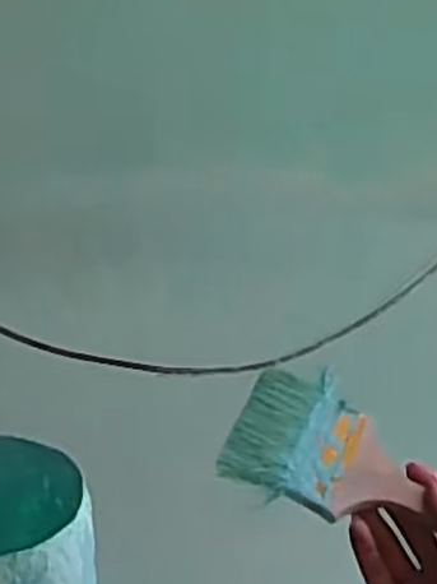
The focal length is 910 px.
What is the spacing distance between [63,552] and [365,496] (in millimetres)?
203

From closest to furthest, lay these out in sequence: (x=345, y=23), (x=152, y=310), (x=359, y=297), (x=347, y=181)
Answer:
(x=345, y=23) < (x=347, y=181) < (x=359, y=297) < (x=152, y=310)

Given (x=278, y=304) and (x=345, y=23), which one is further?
(x=278, y=304)

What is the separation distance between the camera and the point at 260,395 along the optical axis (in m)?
0.56

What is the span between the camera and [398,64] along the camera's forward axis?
514 millimetres

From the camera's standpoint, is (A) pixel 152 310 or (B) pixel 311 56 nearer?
(B) pixel 311 56

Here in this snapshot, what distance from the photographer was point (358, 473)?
1.772ft

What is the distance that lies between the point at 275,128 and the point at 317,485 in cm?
21.6

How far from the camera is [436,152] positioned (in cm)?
53.9

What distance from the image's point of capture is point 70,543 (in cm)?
40.3

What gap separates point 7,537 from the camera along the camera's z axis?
457mm

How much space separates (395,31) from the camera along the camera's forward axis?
50.3 cm

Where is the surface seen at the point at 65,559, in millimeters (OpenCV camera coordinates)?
(-66, 115, 401)

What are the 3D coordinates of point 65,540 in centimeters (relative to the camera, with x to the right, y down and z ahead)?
(-6.6, 10.6, 40.1)

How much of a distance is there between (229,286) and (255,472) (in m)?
0.17

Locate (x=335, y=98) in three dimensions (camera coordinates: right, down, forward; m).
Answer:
(0.071, -0.117, 0.541)

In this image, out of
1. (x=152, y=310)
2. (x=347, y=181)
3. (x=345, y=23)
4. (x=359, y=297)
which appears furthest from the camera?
(x=152, y=310)

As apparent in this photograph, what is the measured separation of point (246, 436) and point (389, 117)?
208 millimetres

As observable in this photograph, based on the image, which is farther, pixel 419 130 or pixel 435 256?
pixel 435 256

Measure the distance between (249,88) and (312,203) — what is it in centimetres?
8.9

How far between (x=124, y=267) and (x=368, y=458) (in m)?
0.23

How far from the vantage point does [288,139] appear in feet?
1.85

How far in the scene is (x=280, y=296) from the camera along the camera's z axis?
0.67 meters
